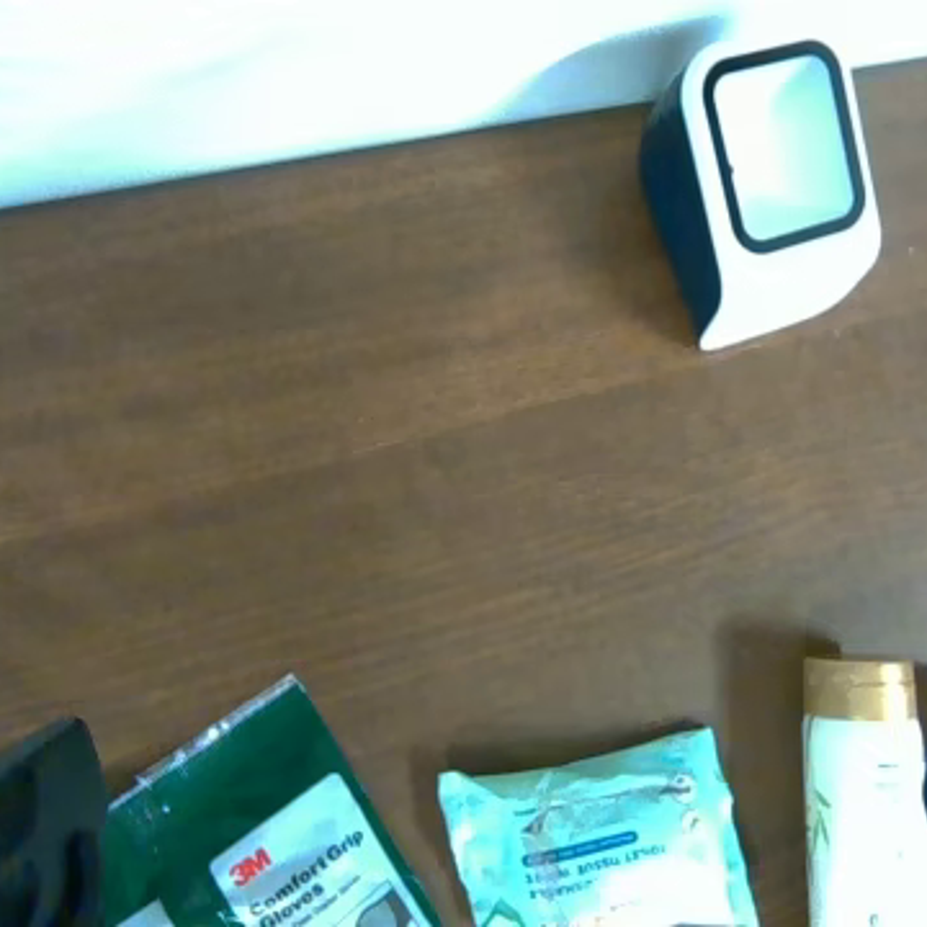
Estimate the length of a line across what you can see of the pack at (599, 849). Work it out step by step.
Physical size ~ 12.1 cm
Opposite edges: (458, 874), (732, 826)
Apparent size = sqrt((732 - 458)**2 + (874 - 826)**2) = 278 px
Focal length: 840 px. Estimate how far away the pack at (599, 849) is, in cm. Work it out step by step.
Depth = focal length * physical size / apparent size = 840 * 12.1 / 278 = 36.6 cm
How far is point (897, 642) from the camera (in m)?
0.419
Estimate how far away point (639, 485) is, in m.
0.409
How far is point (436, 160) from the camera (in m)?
0.423
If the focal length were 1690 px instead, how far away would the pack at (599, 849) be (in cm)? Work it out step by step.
Depth = focal length * physical size / apparent size = 1690 * 12.1 / 278 = 73.6 cm
